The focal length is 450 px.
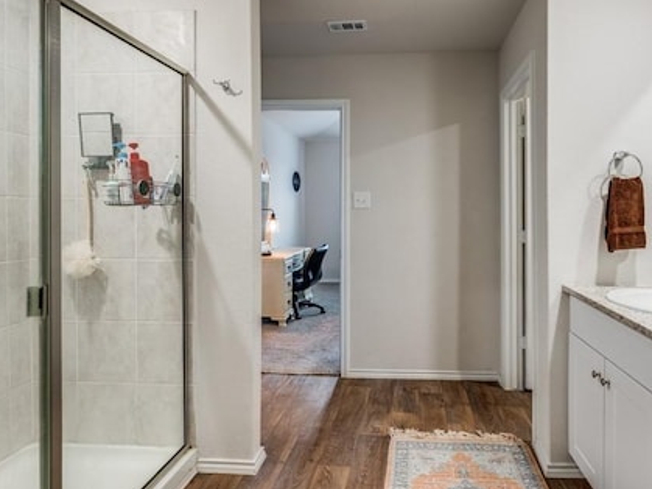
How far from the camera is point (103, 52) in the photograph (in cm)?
195

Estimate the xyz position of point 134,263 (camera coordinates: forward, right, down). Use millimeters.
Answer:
(2130, -836, 84)

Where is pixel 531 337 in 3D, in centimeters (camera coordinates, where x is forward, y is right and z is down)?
(248, 118, 53)

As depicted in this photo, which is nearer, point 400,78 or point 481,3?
point 481,3

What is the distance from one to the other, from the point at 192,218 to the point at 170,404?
861mm

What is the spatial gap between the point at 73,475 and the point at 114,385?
44 cm

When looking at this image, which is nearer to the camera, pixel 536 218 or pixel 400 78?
pixel 536 218

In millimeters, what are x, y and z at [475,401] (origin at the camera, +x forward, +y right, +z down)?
(2827, 967, 1003)

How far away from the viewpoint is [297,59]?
3336 millimetres

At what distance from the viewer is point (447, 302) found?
321 cm

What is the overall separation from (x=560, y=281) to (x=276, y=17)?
2166 millimetres

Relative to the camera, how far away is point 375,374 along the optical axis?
3309 millimetres

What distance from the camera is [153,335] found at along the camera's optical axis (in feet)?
7.14

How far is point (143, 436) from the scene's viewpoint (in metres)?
2.15

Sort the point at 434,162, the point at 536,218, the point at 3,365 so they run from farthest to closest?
the point at 434,162 > the point at 536,218 > the point at 3,365

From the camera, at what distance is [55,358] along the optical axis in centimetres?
154

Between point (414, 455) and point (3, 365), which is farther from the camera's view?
point (414, 455)

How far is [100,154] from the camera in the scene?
1935 mm

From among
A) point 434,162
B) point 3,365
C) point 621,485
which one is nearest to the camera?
point 621,485

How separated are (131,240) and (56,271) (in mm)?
578

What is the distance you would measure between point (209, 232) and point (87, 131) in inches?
24.8

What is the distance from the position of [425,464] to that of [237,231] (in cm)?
141

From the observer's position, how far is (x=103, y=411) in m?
2.02
